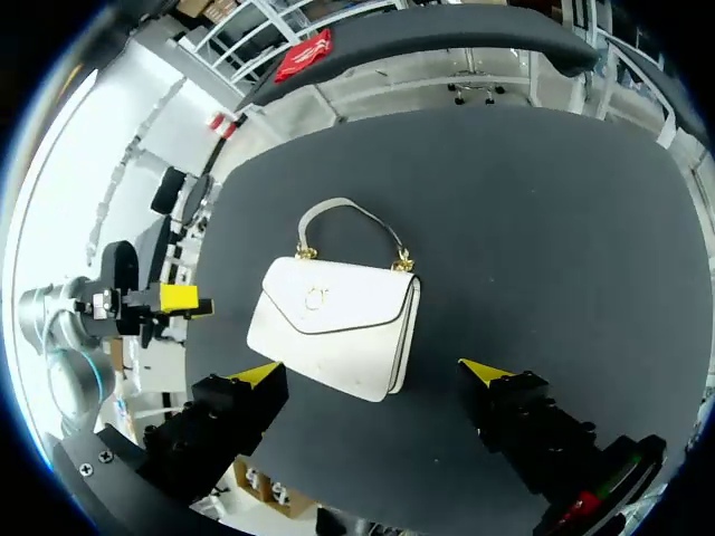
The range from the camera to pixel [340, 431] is 10.2 in.
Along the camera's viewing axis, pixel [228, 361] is 14.7 in out.
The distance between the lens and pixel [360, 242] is 12.5 in.
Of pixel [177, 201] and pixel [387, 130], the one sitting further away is pixel [177, 201].
